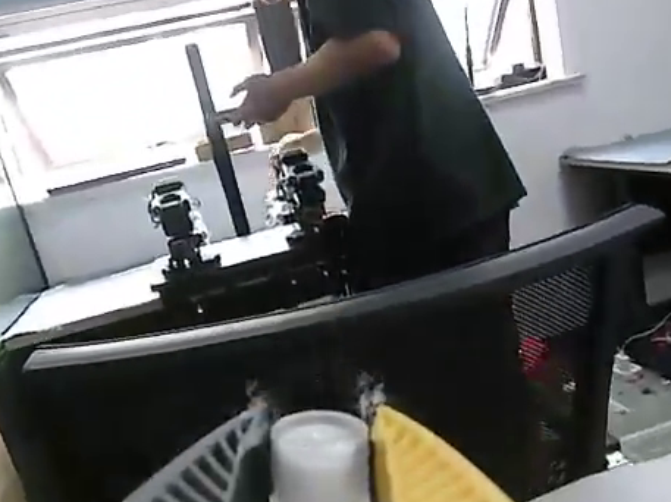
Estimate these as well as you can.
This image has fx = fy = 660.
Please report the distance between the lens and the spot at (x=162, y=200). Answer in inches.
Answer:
44.8
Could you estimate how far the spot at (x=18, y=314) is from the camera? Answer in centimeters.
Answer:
167.9
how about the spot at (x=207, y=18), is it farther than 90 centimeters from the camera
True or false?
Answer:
true
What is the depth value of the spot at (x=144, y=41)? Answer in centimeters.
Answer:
194.5
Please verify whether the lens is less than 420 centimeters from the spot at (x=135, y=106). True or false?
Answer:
true
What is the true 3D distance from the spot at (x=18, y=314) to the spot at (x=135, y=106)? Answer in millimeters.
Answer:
693
